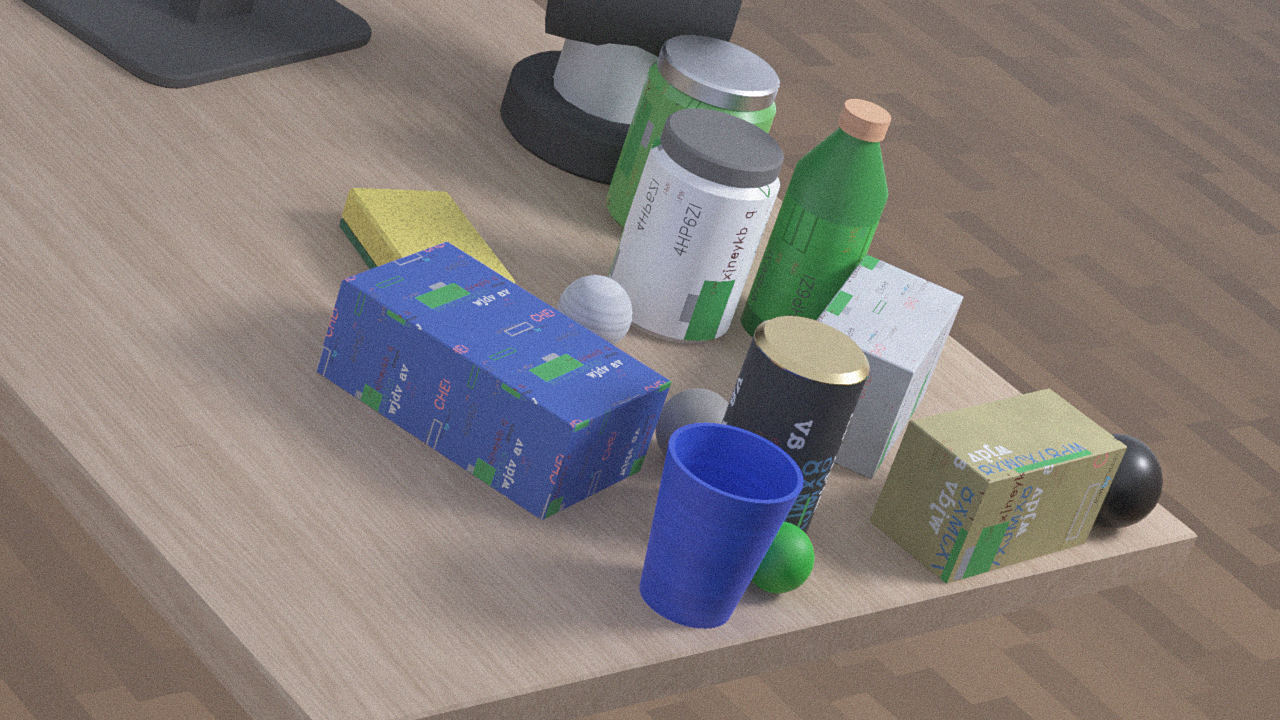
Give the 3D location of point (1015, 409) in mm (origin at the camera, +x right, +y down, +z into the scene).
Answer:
(219, 29, 1854)

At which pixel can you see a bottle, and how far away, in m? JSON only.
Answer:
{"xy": [823, 220], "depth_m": 1.941}

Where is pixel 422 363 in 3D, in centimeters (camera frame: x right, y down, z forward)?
(-12.0, 0.2, 174.8)

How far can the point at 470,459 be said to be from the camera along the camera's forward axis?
1746 millimetres

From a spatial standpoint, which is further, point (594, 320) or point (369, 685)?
point (594, 320)

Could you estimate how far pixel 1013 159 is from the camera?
13.810 feet

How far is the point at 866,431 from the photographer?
1.868 meters

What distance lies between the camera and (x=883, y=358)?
1.848 metres

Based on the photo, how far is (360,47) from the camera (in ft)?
7.181

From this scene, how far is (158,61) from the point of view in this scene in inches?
80.80

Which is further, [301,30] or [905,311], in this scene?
[301,30]

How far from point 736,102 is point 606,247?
12.6 cm

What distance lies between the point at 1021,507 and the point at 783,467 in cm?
19.0

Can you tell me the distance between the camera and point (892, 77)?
4.330 meters

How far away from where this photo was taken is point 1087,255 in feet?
13.164

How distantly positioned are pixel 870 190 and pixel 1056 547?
248 millimetres

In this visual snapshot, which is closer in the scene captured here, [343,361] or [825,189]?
[343,361]

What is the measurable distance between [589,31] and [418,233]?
24.3 centimetres
